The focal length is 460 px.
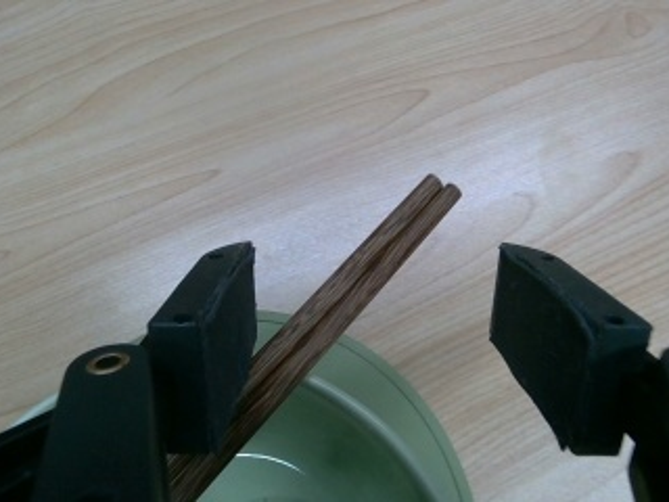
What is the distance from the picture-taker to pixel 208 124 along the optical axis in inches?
7.88

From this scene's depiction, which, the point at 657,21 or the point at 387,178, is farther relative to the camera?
the point at 657,21

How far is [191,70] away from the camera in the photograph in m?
0.21

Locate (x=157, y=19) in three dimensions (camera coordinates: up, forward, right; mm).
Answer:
(113, 219, -86)

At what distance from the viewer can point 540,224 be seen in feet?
0.59

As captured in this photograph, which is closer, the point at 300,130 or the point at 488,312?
the point at 488,312

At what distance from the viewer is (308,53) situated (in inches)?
8.29

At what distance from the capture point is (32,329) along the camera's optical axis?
0.570ft

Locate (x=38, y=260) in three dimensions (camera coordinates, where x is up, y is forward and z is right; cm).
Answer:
(-0.4, 18.3, -12.0)

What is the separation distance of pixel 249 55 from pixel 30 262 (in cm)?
13.1

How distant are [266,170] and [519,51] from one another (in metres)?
0.13

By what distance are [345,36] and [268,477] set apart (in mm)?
188

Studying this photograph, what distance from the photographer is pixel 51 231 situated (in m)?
0.19

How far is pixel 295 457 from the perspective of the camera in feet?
0.46

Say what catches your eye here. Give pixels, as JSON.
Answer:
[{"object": "chopsticks", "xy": [348, 283]}, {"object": "green bowl", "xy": [379, 429]}]

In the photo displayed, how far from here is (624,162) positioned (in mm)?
188

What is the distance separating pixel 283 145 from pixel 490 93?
9.4 centimetres

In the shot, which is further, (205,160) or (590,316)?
(205,160)
